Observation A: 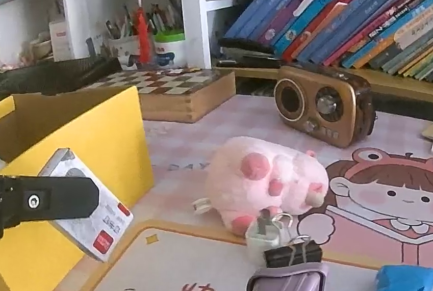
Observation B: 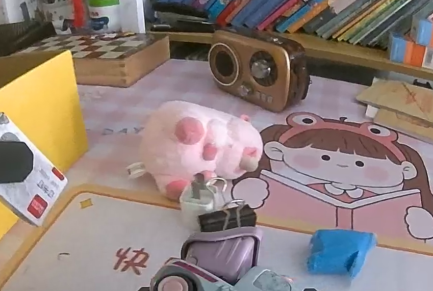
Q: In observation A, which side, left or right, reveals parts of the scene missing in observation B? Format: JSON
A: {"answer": "left"}
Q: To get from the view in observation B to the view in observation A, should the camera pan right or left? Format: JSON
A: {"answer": "left"}
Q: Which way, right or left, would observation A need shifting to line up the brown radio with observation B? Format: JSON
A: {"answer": "left"}
